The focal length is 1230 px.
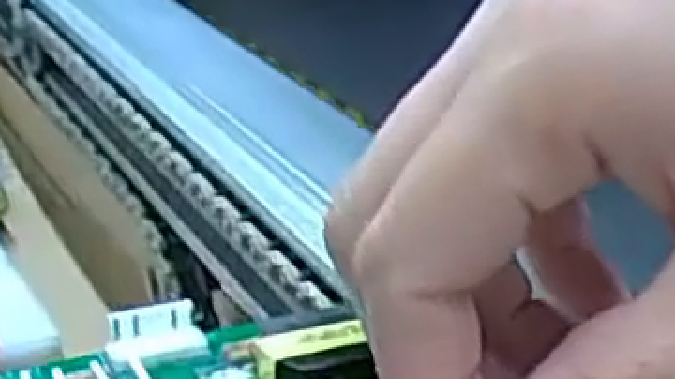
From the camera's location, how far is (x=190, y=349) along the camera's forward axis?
9.87 inches

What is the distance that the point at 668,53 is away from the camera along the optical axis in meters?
0.164

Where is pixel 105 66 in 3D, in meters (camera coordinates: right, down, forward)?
(-0.082, -0.044, 0.439)

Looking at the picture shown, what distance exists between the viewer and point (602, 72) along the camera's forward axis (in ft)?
0.536

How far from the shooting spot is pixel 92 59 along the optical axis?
45.3 centimetres

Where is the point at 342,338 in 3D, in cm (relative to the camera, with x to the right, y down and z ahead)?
(0.1, 2.7, 21.9)

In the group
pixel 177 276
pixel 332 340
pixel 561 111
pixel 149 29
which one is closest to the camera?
pixel 561 111

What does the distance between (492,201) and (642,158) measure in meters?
0.021

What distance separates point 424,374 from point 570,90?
0.048 m

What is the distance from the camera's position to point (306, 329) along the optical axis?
223 mm

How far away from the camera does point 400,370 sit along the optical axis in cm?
18.1

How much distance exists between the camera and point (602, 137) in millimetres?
166

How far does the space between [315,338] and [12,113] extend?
21.20 inches

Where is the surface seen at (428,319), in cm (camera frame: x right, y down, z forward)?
(1.3, 1.9, 17.9)

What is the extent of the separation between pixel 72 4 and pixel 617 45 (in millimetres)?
362

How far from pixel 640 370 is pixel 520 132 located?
0.037 meters

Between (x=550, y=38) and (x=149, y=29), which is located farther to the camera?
(x=149, y=29)

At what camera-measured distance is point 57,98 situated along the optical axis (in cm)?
50.7

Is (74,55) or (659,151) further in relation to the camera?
(74,55)

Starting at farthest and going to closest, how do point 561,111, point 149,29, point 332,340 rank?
point 149,29 → point 332,340 → point 561,111

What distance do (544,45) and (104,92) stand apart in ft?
0.943

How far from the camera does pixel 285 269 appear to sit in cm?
29.8

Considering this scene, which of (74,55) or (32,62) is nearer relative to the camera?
(74,55)
